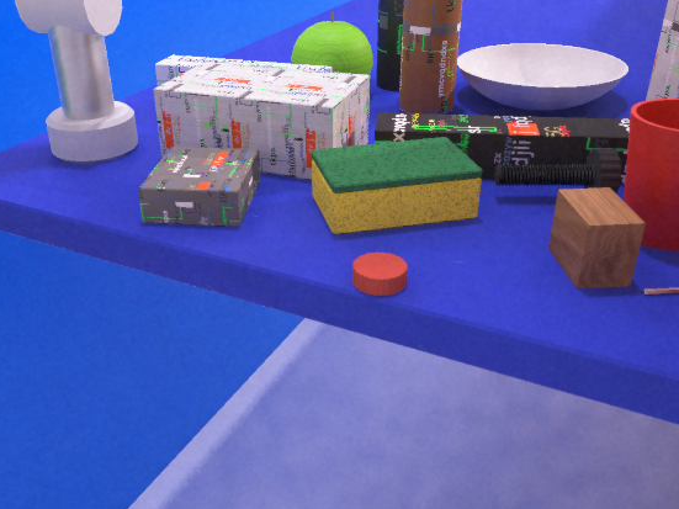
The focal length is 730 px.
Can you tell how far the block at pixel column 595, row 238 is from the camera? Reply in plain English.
About 43.2 cm.
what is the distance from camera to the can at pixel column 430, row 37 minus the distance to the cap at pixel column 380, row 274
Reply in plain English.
23.8 cm.
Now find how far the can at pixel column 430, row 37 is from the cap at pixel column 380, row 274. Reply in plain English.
The distance is about 32.2 cm.
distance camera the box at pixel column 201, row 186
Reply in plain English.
It's about 51.0 cm away.
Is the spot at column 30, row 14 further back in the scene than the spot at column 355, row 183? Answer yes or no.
yes
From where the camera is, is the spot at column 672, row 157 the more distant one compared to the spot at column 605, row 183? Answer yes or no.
no
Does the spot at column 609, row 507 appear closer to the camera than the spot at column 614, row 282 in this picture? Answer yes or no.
no
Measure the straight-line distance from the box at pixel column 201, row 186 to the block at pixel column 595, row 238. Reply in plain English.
Around 25.9 cm, point to point.
